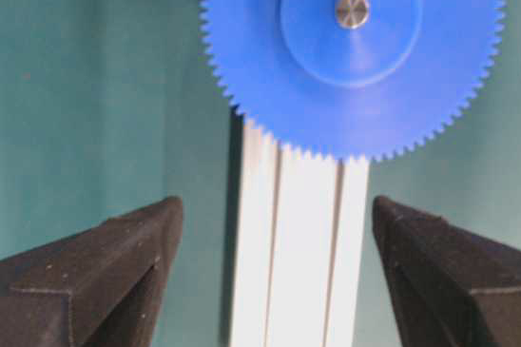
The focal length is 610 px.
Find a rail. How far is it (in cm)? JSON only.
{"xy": [294, 275], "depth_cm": 33.4}
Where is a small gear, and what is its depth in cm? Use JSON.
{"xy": [284, 95], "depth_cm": 25.4}
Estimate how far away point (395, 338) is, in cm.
34.5
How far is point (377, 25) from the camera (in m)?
0.239
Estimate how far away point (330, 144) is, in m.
0.258
